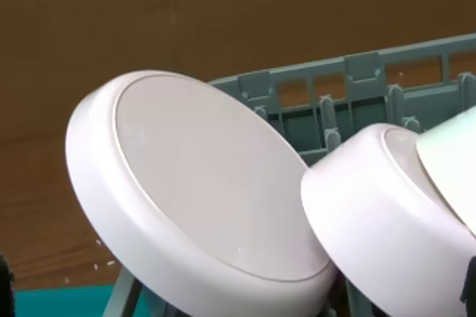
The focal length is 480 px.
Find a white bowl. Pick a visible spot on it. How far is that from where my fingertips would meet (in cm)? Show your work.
Where the fingertips would meet: pixel (237, 280), depth ~ 9.5 cm
White bowl: pixel (186, 171), depth ~ 25.3 cm
Ahead = object depth - fingertip depth = 25.3 - 9.5 = 15.8 cm
Right of the fingertips ~ -2.7 cm
Down from the fingertips ~ 0.1 cm
Total distance = sqrt(ahead**2 + right**2 + down**2) = sqrt(15.8**2 + (-2.7)**2 + 0.1**2) = 16.0 cm
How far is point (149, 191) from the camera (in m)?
0.222
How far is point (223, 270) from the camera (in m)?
0.217
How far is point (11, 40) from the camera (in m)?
0.632
